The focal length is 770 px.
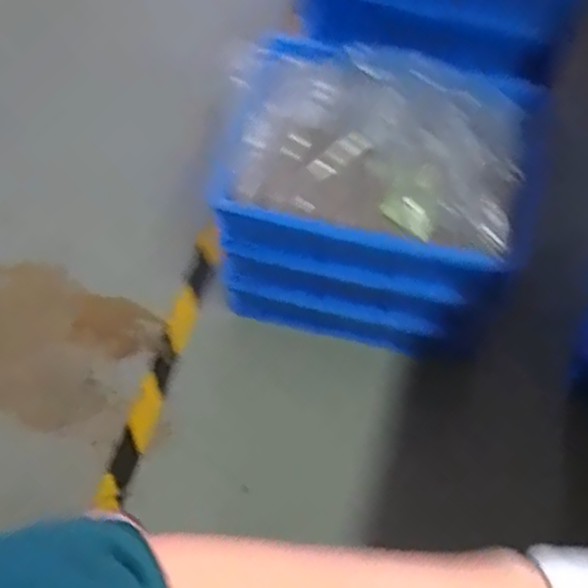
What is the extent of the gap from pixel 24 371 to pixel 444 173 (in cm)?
69.9

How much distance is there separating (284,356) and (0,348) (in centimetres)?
44.3

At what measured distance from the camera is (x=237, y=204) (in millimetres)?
949

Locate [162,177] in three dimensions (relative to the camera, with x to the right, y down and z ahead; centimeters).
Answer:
(-23.8, -21.2, 141.4)

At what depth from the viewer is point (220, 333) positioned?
1.181m

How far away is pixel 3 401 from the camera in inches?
46.33

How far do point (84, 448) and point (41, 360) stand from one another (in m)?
0.163

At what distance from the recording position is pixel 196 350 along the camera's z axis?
46.39 inches

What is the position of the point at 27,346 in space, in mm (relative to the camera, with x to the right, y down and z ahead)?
(-414, 82, 1212)

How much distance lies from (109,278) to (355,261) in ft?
1.940

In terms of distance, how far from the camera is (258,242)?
101.9 centimetres

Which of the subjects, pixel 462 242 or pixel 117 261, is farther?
pixel 117 261

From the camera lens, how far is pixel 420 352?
1.140 meters

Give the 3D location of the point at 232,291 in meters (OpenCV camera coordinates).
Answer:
(-0.092, -0.004, 1.162)

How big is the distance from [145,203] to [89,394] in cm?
40.4

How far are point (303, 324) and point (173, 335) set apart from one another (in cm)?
21.0

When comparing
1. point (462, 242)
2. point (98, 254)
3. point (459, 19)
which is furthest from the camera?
point (98, 254)

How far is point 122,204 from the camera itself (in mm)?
1418

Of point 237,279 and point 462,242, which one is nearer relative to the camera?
point 462,242

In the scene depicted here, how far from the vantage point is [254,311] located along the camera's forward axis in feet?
3.851

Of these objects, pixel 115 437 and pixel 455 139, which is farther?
pixel 115 437

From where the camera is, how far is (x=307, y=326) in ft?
3.826

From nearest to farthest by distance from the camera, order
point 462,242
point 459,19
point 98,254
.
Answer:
point 462,242 < point 459,19 < point 98,254
